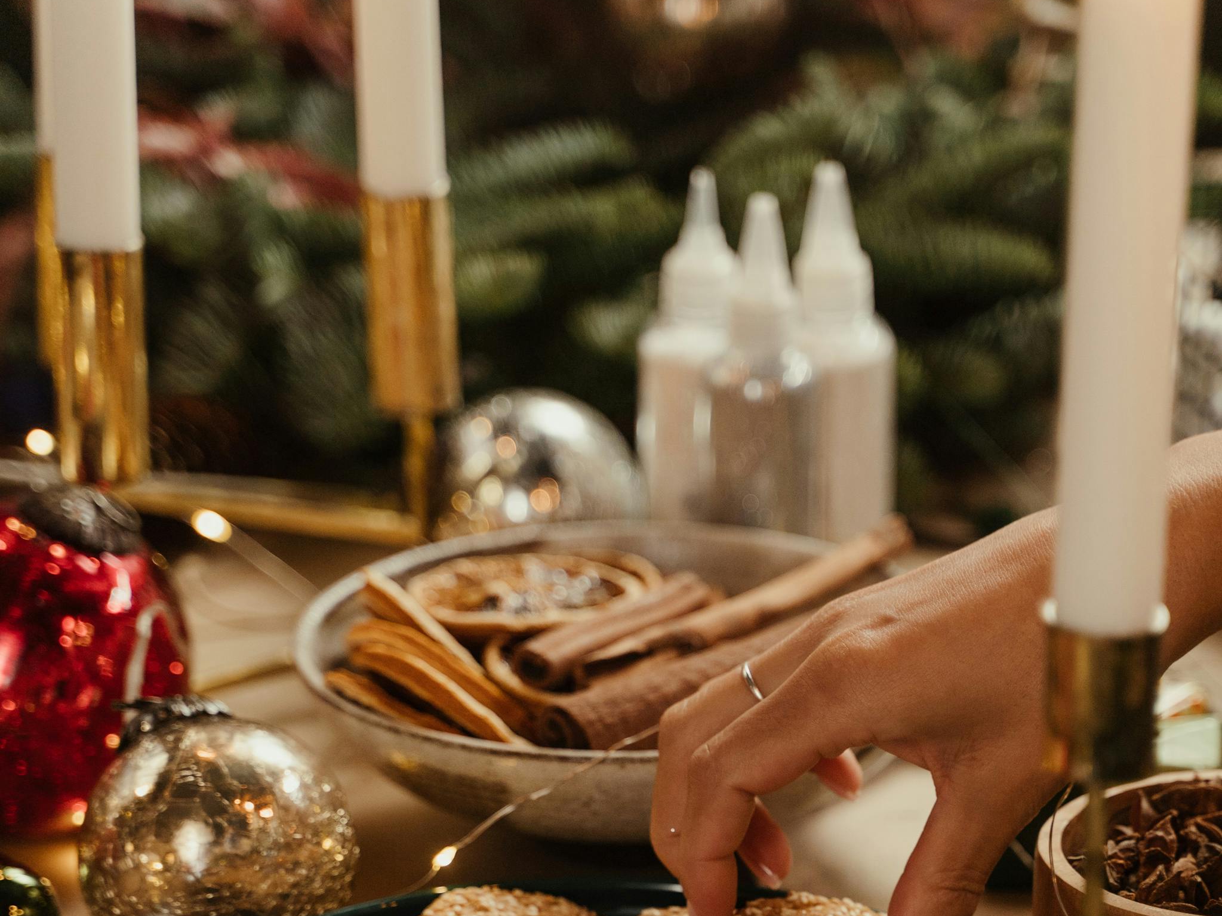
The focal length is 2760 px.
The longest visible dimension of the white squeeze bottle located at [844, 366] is 14.9cm.
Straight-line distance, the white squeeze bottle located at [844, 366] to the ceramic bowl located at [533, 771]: 31.6cm.
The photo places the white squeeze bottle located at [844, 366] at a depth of 111.0cm.
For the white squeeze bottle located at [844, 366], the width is 3.2cm.
